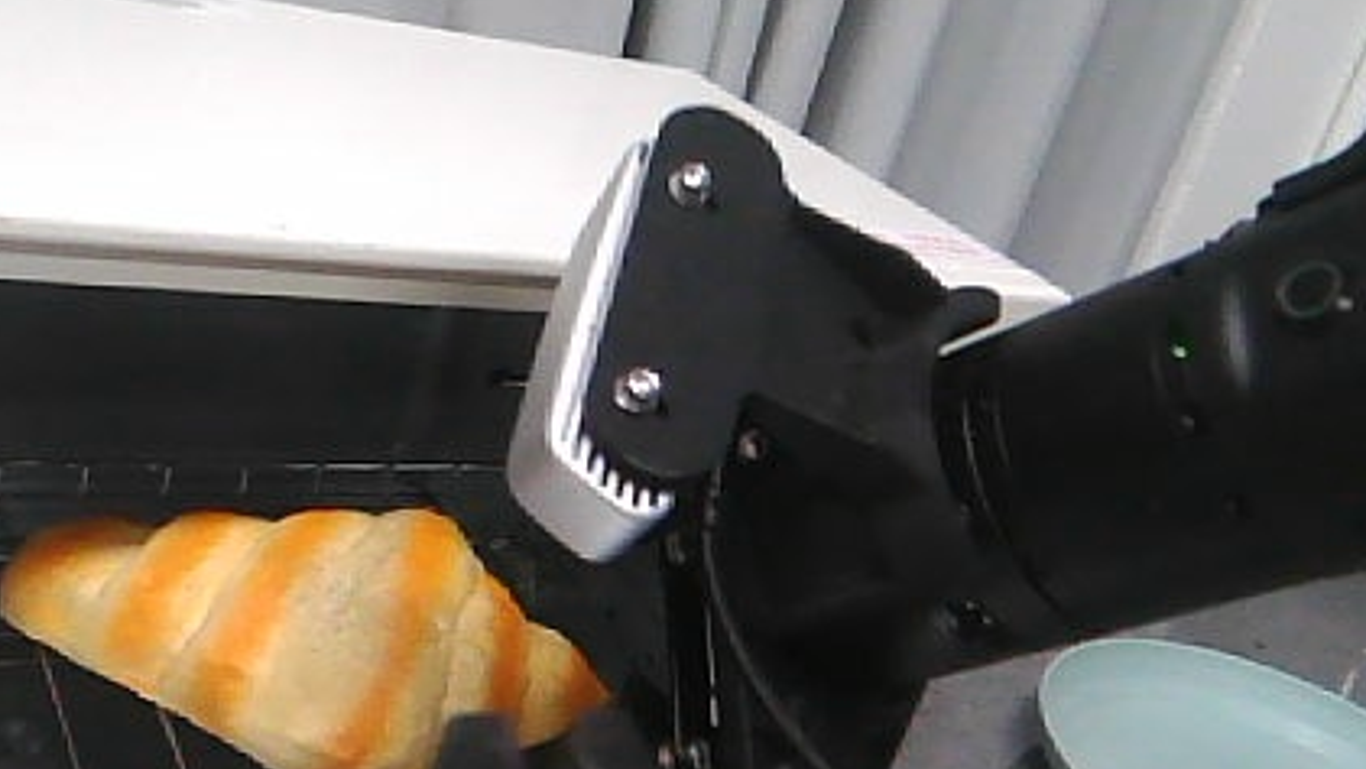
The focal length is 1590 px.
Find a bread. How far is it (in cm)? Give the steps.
Location: (319, 637)
Edge pixels: (56, 652), (575, 652)
Size in the image = 575 − 56 = 519 px
Physical size ≈ 12.4 cm
Depth = focal length × physical size ÷ size in the image = 1590 × 12.4 ÷ 519 = 38.0 cm
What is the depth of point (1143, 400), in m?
0.24
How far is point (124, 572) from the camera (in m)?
0.37
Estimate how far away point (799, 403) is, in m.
0.26
